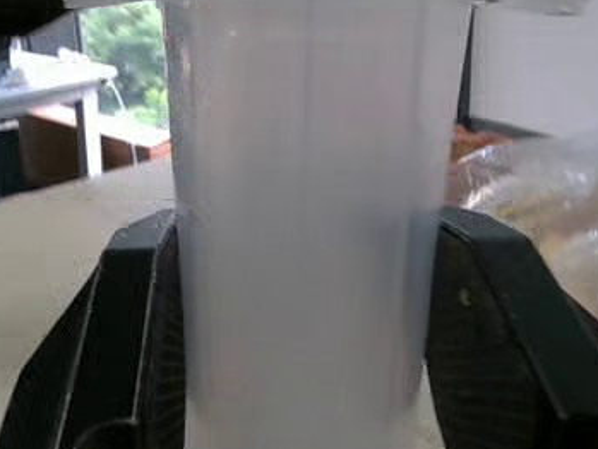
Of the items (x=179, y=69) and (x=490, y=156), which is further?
(x=490, y=156)

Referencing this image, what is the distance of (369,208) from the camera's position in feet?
0.268

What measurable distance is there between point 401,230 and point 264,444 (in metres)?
0.034

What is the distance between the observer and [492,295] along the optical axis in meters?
0.074

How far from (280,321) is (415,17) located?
39 millimetres

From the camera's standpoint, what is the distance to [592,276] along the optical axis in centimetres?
34.9

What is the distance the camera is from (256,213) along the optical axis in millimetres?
82

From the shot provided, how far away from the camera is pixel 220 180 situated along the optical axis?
8.2 cm

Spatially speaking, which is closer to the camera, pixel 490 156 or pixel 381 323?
pixel 381 323

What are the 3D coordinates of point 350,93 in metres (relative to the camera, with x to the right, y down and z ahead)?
(0.006, -0.015, 0.077)

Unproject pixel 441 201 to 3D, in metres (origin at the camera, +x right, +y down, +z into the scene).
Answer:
(0.018, -0.003, 0.088)

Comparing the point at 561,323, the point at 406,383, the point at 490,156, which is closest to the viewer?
the point at 561,323

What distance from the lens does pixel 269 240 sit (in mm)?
82

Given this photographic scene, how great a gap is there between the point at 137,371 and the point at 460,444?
0.038 metres

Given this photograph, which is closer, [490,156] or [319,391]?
[319,391]

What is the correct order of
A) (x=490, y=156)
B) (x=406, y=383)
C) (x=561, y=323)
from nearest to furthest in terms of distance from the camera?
(x=561, y=323) < (x=406, y=383) < (x=490, y=156)

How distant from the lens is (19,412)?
0.198 ft

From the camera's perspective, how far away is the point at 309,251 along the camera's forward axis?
0.082 meters

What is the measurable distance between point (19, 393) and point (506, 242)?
0.057 metres

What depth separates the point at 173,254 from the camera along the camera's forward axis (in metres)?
0.090

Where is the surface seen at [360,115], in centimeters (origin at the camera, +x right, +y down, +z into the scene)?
(0.7, -1.2, 7.8)

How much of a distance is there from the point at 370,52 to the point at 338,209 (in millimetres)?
18
